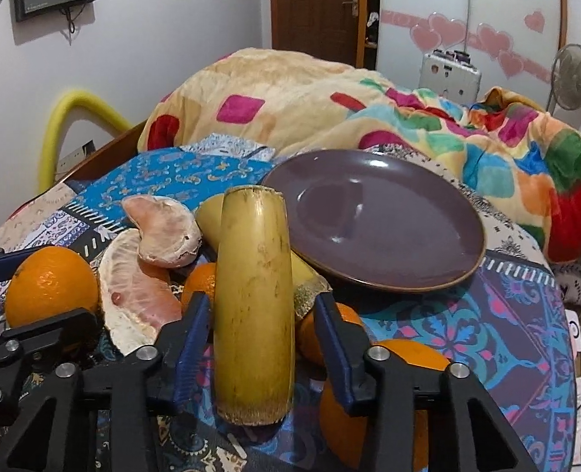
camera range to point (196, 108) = 58.5 cm
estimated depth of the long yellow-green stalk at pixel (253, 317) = 10.4 cm
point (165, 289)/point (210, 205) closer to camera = point (165, 289)
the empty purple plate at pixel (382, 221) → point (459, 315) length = 10.0 cm
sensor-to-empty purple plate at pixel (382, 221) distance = 22.5 cm
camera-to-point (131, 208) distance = 20.3 cm
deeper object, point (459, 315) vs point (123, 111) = point (123, 111)
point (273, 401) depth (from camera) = 9.5 cm
